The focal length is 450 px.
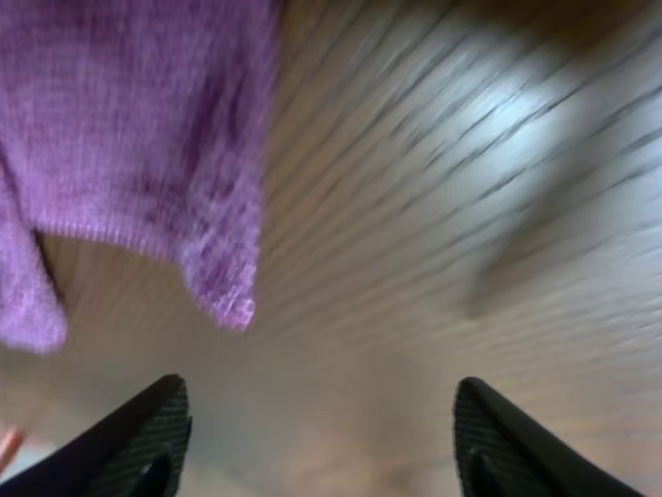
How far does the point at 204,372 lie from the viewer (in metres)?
0.180

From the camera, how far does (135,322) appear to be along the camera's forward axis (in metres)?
0.158

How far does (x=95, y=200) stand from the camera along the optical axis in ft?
0.319

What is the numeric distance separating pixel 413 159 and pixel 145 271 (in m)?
0.087

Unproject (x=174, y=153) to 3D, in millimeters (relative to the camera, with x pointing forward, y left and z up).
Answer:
(81, 29, 17)

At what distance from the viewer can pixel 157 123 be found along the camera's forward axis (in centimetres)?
7.6

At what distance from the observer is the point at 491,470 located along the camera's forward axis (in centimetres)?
7.6

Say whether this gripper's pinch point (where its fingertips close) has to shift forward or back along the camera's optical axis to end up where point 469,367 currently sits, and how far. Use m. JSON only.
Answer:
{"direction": "forward", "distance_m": 0.021}

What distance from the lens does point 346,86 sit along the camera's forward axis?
0.210 ft

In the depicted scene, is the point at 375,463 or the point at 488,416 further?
the point at 375,463

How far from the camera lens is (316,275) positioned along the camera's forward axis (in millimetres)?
103

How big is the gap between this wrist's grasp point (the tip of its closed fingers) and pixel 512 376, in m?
0.052

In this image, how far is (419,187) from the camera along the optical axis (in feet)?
0.245

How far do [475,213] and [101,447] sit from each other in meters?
0.067

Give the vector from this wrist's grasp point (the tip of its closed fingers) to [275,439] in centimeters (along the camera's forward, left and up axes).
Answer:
(13.6, 2.6, -6.5)

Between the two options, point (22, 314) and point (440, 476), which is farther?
point (440, 476)

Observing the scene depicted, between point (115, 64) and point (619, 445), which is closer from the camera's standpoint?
point (115, 64)

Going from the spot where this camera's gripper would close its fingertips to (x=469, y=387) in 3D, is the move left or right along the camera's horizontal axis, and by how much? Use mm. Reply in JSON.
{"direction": "right", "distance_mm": 30}

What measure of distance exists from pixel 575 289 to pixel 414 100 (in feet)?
0.156

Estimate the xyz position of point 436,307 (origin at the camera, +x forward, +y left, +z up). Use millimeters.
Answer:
(99, -23, -13)

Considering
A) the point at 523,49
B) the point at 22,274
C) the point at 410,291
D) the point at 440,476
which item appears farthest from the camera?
the point at 440,476

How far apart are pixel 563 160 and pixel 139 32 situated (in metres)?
0.064

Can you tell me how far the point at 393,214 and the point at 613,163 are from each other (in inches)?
1.34

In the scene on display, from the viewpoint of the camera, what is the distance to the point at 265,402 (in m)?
0.187

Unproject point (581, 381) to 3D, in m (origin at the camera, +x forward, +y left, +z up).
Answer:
(0.106, -0.059, -0.031)

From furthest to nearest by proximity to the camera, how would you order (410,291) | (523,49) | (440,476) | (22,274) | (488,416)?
(440,476)
(22,274)
(410,291)
(488,416)
(523,49)

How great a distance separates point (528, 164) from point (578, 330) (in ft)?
0.145
